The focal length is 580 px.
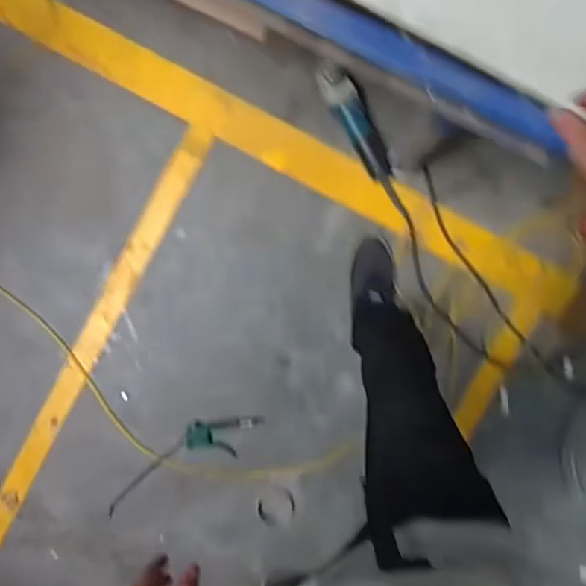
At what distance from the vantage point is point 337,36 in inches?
31.06

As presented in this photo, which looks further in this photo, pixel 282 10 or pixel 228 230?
pixel 228 230

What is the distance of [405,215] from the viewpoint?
1329mm

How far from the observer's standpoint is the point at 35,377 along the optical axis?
141.9cm

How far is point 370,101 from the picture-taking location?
1.285 meters

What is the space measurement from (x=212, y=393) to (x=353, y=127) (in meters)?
0.687

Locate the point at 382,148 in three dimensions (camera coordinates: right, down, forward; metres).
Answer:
(0.200, -0.324, 1.307)

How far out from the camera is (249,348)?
1354 millimetres

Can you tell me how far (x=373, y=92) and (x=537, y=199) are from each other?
43.8 centimetres

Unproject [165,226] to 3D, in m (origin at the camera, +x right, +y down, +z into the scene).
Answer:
(-0.297, -0.156, 1.363)

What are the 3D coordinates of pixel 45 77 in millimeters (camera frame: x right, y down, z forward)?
(-574, -501, 1352)

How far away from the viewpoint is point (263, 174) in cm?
128.8

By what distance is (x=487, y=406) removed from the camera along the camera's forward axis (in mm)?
1349

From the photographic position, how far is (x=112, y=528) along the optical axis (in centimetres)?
138.2

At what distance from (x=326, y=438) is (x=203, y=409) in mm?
298

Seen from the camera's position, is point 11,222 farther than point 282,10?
Yes

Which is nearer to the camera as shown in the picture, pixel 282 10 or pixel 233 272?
pixel 282 10

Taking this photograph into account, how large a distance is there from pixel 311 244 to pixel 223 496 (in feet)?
2.062

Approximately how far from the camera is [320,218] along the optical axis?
4.287ft

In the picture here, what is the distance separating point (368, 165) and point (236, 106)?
33.9 cm

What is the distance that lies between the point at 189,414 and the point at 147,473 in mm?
174
